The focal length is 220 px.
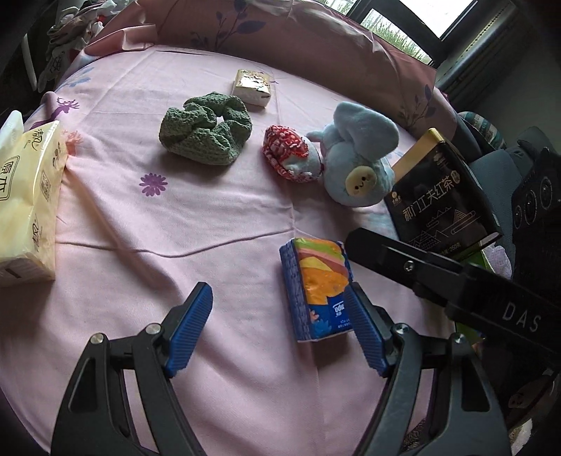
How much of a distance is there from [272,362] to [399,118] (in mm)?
682

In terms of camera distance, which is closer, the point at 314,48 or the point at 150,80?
the point at 150,80

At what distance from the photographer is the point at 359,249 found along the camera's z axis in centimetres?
10.7

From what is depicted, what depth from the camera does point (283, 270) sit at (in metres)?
0.16

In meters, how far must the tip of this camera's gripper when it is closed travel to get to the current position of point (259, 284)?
0.03

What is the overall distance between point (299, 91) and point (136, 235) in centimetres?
36.6

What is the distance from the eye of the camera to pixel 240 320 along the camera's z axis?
0.14m

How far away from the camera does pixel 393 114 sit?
50.6 centimetres

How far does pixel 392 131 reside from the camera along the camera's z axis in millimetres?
161

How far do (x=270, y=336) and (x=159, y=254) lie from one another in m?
0.10

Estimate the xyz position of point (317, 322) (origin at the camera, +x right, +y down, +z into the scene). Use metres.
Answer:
(0.023, 0.058, 0.124)

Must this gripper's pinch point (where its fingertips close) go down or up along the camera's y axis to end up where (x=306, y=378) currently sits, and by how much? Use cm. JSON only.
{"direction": "down", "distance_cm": 7.2}

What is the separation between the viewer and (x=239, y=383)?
0.362ft

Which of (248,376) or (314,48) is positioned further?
(314,48)

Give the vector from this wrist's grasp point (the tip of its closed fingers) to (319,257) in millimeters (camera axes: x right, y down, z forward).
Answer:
(27, -15, 18)

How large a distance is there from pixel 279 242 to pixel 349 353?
11.1 centimetres

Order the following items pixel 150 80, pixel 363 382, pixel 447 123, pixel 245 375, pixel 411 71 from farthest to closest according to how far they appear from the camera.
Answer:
pixel 447 123 → pixel 411 71 → pixel 150 80 → pixel 363 382 → pixel 245 375

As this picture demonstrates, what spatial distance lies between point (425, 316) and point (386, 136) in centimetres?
20.8

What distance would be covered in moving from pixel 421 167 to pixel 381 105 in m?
0.40

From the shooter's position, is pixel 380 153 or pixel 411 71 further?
pixel 411 71

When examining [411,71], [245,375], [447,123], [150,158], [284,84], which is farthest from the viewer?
[447,123]

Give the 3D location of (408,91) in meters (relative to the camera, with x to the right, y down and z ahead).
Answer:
(0.382, -0.416, 0.463)

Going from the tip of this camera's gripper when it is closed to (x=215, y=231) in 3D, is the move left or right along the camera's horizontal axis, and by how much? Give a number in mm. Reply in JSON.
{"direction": "left", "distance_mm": 50}

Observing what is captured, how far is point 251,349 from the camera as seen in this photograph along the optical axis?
0.413 ft

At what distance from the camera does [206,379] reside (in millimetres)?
104

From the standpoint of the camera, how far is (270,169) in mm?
214

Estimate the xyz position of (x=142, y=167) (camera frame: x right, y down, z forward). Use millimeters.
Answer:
(-122, -55, 156)
